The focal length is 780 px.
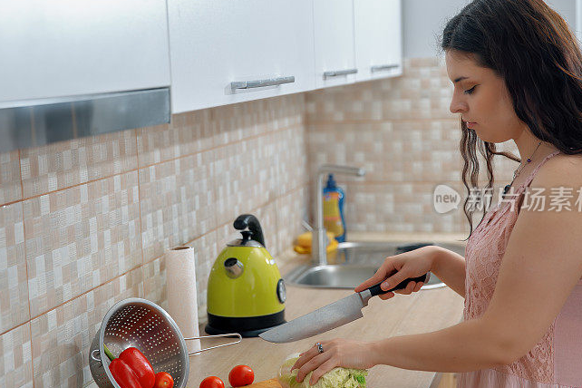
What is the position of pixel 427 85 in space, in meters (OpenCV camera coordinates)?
(0.53, -0.42, 3.01)

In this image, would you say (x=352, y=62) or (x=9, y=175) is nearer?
(x=9, y=175)

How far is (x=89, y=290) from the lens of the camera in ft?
5.29

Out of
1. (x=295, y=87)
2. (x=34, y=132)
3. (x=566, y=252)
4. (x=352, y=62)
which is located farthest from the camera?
(x=352, y=62)

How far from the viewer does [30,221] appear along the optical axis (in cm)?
142

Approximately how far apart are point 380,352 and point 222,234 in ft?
3.23

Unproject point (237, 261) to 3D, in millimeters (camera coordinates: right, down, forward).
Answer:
(-132, 168, 1920)

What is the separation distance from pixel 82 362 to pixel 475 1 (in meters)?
1.06

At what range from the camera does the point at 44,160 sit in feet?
4.76

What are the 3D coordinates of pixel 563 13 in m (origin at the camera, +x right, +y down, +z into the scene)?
(0.99, -0.66, 2.85)

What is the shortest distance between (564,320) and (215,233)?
3.61 ft

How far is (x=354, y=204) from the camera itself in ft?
10.3

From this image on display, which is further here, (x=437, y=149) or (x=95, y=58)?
(x=437, y=149)

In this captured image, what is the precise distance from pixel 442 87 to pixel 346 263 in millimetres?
777

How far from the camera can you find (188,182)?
2082mm

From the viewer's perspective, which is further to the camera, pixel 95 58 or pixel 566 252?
pixel 566 252

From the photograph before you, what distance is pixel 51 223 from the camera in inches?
58.2

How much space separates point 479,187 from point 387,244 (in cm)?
42

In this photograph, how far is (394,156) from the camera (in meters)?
3.09

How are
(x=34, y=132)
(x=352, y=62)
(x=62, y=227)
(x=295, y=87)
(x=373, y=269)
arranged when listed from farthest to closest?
(x=373, y=269)
(x=352, y=62)
(x=295, y=87)
(x=62, y=227)
(x=34, y=132)

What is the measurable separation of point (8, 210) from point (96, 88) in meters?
0.44

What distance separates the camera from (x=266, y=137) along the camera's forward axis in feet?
8.78

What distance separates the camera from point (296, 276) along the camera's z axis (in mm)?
2652
